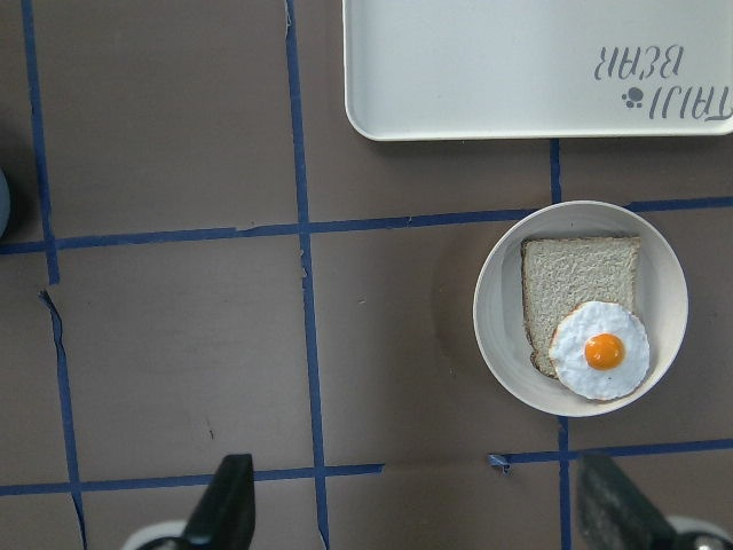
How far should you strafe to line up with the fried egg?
19.4 cm to the right

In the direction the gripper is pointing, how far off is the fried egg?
32.0 cm

